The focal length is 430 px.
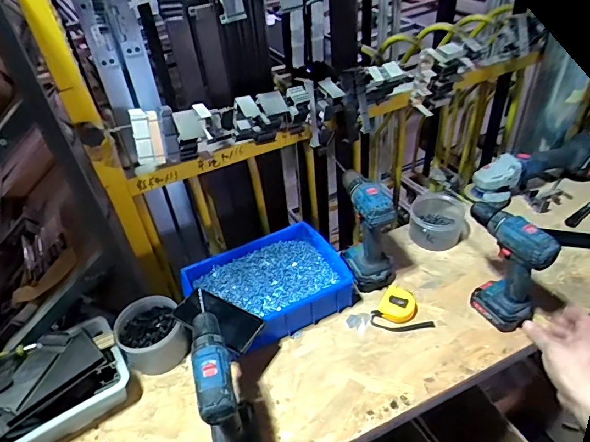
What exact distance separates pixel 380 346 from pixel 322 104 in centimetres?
49.3

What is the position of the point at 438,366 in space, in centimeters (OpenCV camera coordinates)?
(25.0, 25.3, 75.0)

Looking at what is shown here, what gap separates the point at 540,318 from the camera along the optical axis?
0.812 metres

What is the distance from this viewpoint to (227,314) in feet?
2.521

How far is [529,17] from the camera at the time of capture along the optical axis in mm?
1071

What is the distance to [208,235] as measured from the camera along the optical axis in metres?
1.051

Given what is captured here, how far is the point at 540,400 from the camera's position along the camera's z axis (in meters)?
1.280

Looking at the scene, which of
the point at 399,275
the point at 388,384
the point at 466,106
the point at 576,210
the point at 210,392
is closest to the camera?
the point at 210,392

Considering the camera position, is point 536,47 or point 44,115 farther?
point 536,47

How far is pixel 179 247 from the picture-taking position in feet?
3.540

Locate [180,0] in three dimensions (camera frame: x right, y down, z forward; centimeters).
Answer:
(-18.1, -34.8, 67.9)

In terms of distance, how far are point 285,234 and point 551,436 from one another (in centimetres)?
105.0

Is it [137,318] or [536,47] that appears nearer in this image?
[137,318]

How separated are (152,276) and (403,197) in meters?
1.552

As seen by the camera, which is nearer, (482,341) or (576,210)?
(482,341)

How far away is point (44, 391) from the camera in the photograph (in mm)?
660

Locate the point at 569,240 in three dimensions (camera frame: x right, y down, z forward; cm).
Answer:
(59.4, 4.2, 93.1)

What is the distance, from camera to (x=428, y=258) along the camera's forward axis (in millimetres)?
937

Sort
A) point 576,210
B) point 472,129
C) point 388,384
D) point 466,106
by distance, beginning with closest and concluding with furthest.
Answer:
point 388,384 → point 576,210 → point 466,106 → point 472,129

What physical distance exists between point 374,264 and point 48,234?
681mm

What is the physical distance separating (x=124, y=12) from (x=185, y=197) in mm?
409

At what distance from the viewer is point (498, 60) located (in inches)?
42.39

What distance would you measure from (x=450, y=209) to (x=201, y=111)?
62.6cm
